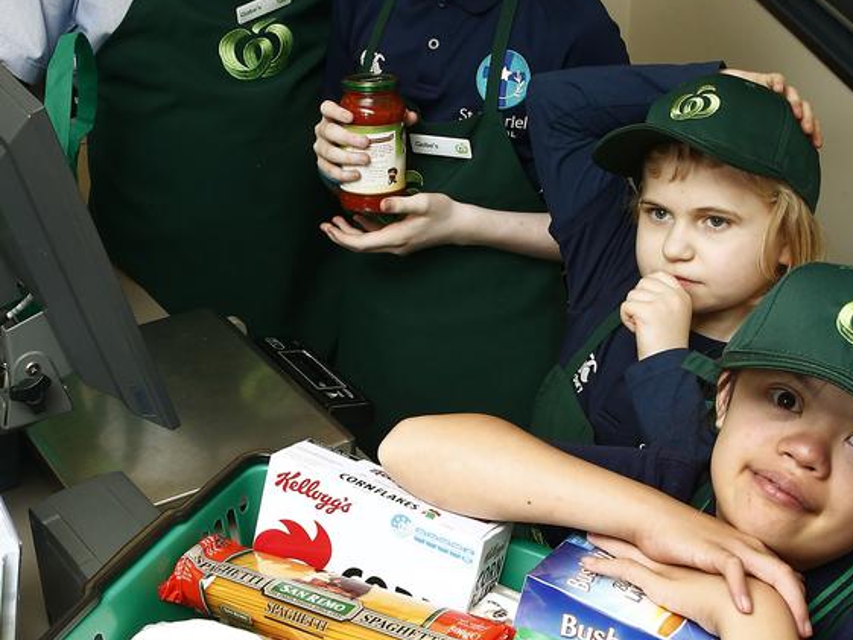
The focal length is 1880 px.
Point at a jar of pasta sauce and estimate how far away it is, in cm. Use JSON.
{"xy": [382, 137], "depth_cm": 196.7}
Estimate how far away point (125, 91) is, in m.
2.30
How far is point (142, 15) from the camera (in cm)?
223.4
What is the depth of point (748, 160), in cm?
173.9
